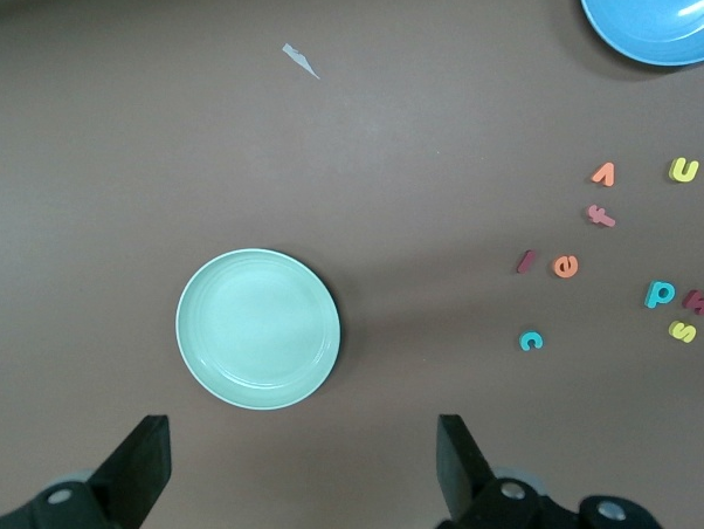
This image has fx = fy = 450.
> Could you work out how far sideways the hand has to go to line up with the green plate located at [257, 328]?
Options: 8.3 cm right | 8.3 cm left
8.3 cm left
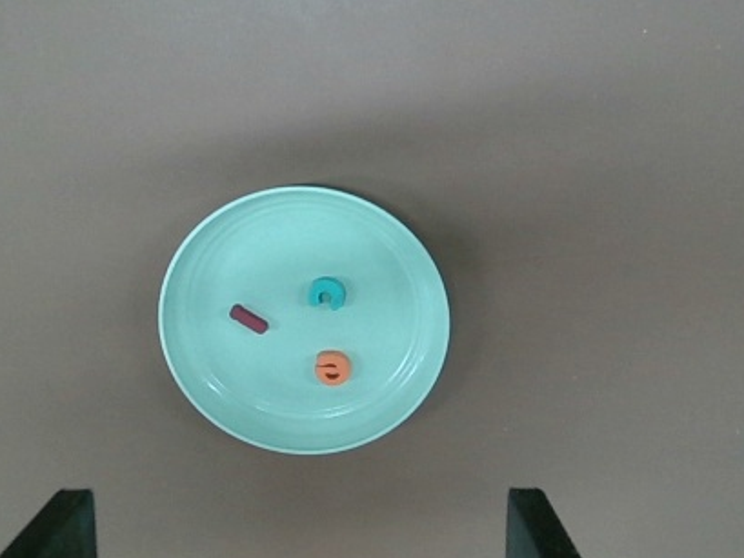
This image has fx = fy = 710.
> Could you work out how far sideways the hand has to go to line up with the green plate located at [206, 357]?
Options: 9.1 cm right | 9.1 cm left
9.1 cm left
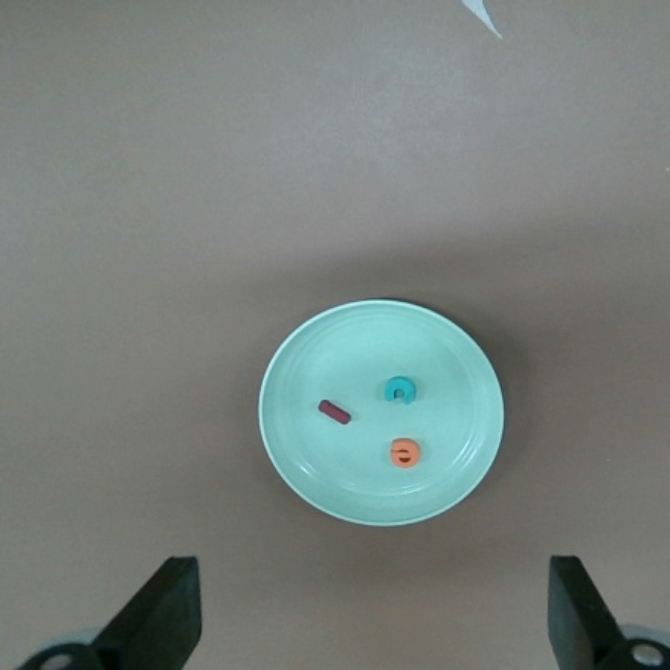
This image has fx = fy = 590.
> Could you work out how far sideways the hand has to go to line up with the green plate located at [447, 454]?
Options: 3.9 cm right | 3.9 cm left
3.9 cm right
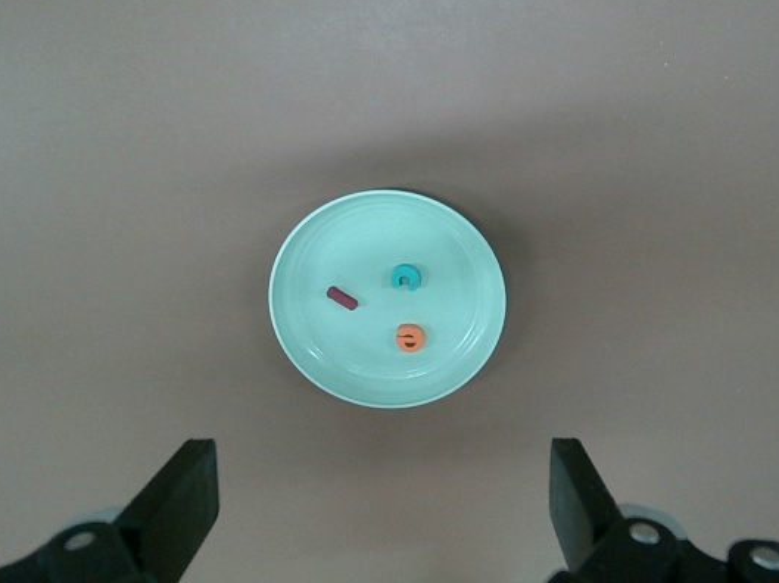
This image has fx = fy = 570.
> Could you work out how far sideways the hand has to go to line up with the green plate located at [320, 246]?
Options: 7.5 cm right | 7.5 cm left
7.5 cm left
